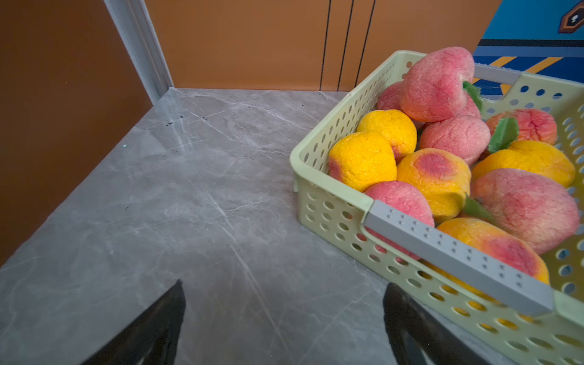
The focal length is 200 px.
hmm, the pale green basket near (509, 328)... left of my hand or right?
For the pale green basket near (509, 328), it's right.
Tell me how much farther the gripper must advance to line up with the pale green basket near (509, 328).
Approx. 0.5 centimeters.
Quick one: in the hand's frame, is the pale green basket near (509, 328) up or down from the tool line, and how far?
It's 3.5 centimeters down.
